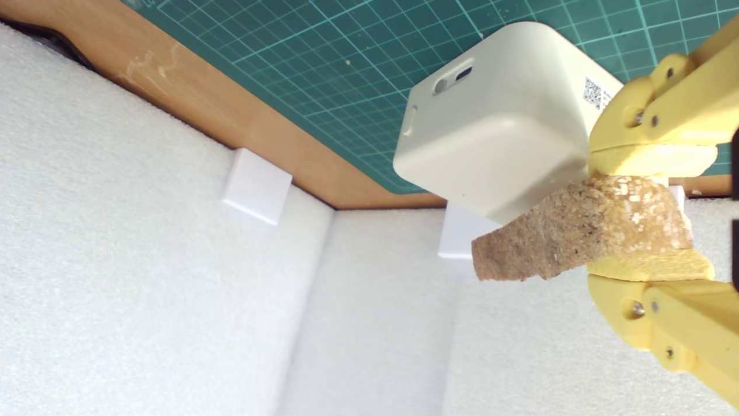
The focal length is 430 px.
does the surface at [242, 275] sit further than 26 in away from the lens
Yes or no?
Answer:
No.
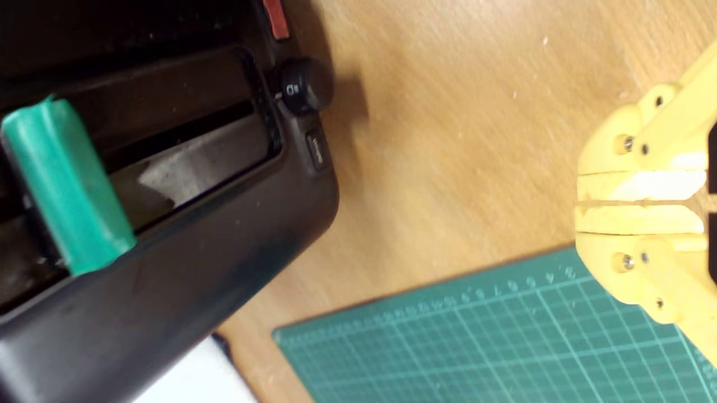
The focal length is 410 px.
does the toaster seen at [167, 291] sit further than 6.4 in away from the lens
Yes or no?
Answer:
Yes.
